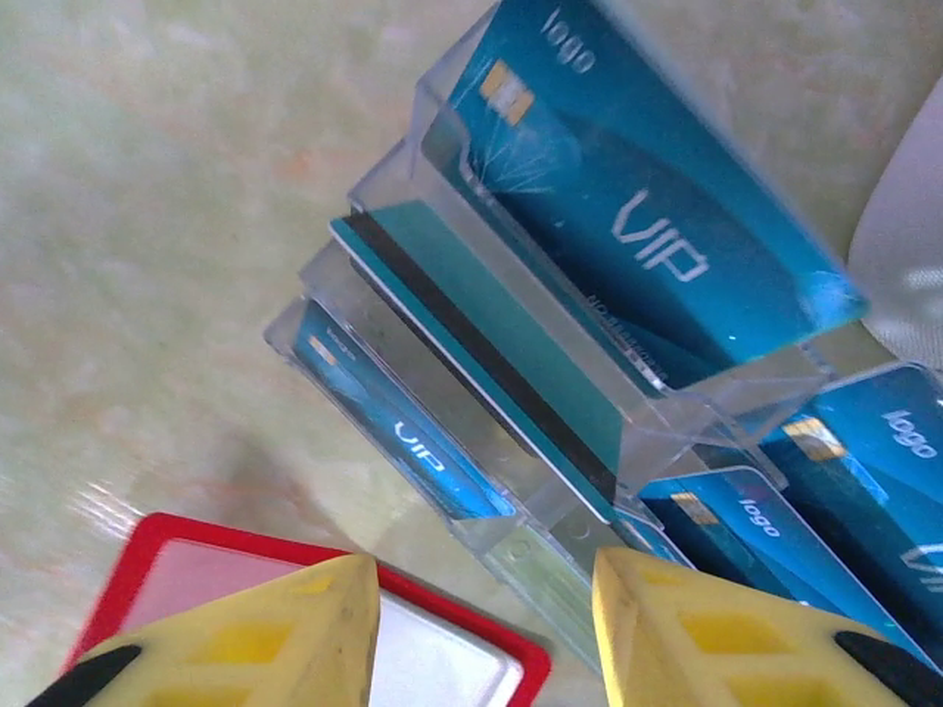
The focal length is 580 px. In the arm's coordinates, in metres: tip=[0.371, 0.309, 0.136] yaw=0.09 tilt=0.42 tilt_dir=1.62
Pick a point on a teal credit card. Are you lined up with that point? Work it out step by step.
Teal credit card: pixel (709, 279)
Going straight down, the gripper lands at: (479, 470)
Offset right in the picture ≈ 0.047 m
Offset up in the picture ≈ 0.050 m
Picture right, in the arm's axes = (cos(yaw), sin(yaw)) = (cos(0.09), sin(0.09)) = (0.996, 0.090)
Picture up, in the arm's axes = (-sin(yaw), cos(yaw)) = (-0.090, 0.996)
Move = offset right * picture right + offset up * picture up = 0.047 * (0.996, 0.090) + 0.050 * (-0.090, 0.996) = (0.042, 0.054) m
Target = tip + move = (0.371, 0.309) + (0.042, 0.054) = (0.413, 0.363) m
Distance to move = sqrt(0.042^2 + 0.054^2) = 0.068 m
Lined up (within 0.02 m)? 0.068 >= 0.02, so no
